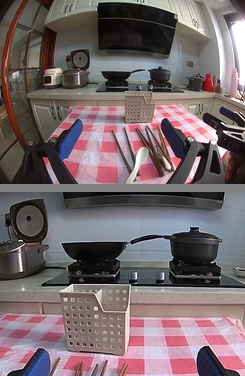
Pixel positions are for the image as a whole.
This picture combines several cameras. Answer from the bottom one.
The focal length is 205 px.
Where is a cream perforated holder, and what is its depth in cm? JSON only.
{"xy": [96, 323], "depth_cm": 44.0}
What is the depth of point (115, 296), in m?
0.494
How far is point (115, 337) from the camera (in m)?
0.440
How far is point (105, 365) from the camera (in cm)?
40.9
